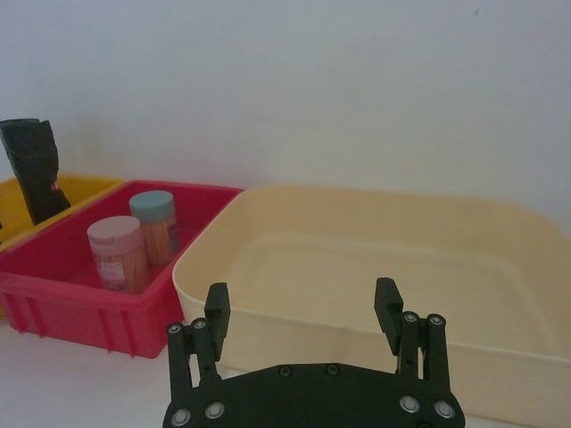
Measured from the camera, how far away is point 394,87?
40.7 centimetres

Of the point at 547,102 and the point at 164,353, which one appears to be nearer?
the point at 164,353

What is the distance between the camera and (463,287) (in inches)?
15.68

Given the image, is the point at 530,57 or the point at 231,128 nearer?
the point at 530,57

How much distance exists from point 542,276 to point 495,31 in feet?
0.862

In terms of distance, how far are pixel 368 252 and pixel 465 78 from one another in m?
0.234

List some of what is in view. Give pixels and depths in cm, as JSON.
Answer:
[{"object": "cream tub", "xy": [375, 223], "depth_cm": 46.2}]

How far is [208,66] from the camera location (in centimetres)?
44.2

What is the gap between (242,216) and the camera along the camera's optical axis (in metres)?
0.448

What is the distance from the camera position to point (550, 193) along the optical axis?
1.380 feet

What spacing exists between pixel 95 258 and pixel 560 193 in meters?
0.528

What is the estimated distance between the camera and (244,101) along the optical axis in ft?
1.479

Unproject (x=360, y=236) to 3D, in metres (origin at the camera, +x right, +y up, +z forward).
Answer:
(0.101, -0.031, 0.473)

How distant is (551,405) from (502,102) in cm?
30.6

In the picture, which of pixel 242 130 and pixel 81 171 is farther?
pixel 81 171

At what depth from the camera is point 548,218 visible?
379 millimetres

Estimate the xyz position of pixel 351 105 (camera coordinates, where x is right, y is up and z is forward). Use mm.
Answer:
(80, 131, 426)

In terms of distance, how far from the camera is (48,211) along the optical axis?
1.534 feet
